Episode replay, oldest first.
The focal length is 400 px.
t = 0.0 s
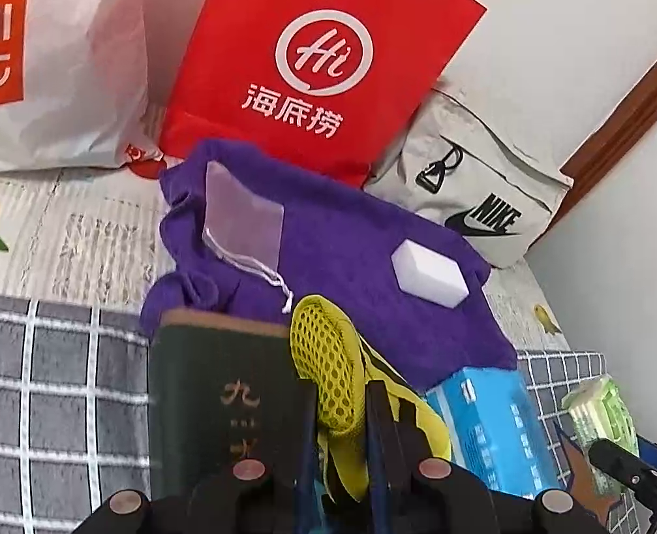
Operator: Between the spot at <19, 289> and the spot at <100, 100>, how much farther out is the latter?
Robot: It's 0.037 m deeper.
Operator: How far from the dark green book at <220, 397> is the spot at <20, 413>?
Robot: Somewhere around 0.125 m.
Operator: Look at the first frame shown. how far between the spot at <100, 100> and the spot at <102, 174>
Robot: Straight line: 0.082 m.
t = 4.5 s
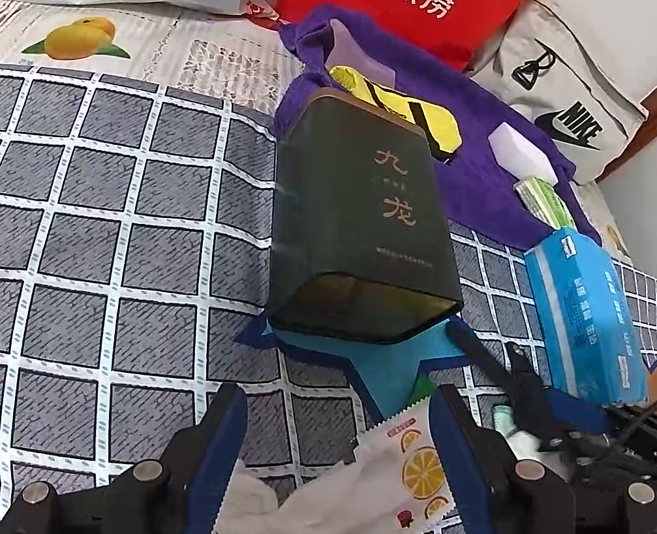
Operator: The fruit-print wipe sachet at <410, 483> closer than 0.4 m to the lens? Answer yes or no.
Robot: yes
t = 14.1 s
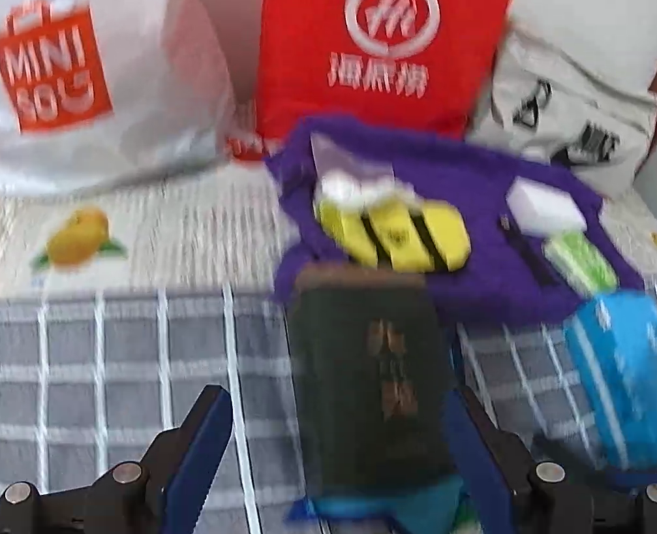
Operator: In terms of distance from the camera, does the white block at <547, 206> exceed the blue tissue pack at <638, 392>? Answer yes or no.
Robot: yes
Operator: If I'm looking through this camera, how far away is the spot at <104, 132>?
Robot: 0.256 m from the camera.
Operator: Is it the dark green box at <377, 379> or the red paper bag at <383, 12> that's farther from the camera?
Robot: The red paper bag, it's more distant.
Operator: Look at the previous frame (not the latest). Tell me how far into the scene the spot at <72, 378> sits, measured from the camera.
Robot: Looks like 0.138 m.
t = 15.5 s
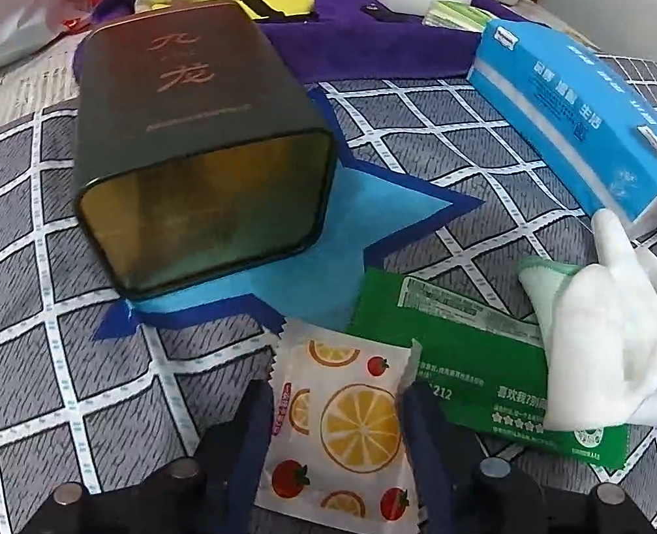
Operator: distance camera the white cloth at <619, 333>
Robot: It's roughly 0.110 m from the lens.
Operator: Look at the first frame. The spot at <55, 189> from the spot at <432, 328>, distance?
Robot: Best guess: 0.383 m.
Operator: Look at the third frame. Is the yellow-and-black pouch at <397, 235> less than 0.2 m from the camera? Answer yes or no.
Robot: no
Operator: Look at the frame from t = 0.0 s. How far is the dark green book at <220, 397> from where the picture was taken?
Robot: The depth is 0.187 m.
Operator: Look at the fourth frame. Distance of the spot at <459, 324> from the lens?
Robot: Roughly 0.140 m from the viewpoint.
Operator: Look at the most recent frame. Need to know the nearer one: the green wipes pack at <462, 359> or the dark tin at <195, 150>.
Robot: Looks like the dark tin.
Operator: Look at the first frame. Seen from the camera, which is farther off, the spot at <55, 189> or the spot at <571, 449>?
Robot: The spot at <571, 449> is further away.
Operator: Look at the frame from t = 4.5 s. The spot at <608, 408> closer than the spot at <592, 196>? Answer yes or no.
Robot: yes
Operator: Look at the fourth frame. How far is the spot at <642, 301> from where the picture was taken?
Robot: Close to 0.119 m.
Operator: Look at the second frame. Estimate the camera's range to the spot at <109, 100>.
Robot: 0.190 m from the camera.
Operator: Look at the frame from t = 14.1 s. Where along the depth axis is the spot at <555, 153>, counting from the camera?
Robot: Roughly 0.419 m.
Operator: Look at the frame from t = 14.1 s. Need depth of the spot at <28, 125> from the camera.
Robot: It's about 0.227 m away.
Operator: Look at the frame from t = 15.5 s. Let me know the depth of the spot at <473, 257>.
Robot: Roughly 0.166 m from the viewpoint.
